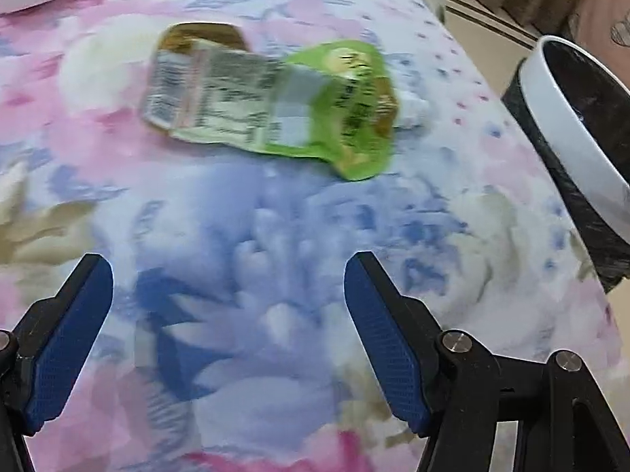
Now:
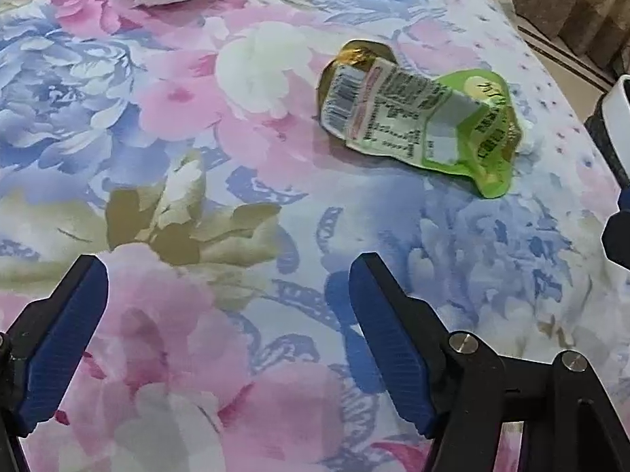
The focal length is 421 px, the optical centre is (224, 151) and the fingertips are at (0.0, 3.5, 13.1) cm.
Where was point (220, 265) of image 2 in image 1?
[31, 265]
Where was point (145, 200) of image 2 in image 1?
out of view
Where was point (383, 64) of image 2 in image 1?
[206, 45]
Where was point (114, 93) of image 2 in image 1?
out of view
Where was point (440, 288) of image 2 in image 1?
[275, 285]
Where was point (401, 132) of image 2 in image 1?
[240, 115]
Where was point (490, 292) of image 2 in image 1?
[340, 288]
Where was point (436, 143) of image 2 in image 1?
[284, 125]
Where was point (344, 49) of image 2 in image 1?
[166, 35]
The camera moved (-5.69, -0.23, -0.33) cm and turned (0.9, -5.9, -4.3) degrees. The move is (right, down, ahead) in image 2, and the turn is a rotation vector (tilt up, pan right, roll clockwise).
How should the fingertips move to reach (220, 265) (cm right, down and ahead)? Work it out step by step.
Match in image 1: (31, 265)
Lens distortion: too large to triangulate
Depth ≈ 14.6 cm
Right of the camera ≈ -0.1 cm
Down from the camera ≈ 4.1 cm
From the fingertips = (right, down, depth) − fingertips = (-0.1, 4.1, 14.6) − (0.0, 3.5, 13.1) = (-0.1, 0.6, 1.5) cm
Is that point where the fingertips would close? maybe
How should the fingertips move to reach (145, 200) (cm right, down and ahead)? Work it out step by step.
Match in image 1: out of view, so can't triangulate
Depth ≈ 16.1 cm
Right of the camera = (x − centre x) × depth / focal length = (145 − 224) × 16.1 / 421 = -3.0 cm
Down from the camera = (y − centre y) × depth / focal length = (200 − 151) × 16.1 / 421 = 1.9 cm
From the fingertips = (right, down, depth) − fingertips = (-3.0, 1.9, 16.1) − (0.0, 3.5, 13.1) = (-3.0, -1.6, 3.0) cm
Is that point where the fingertips would close? no
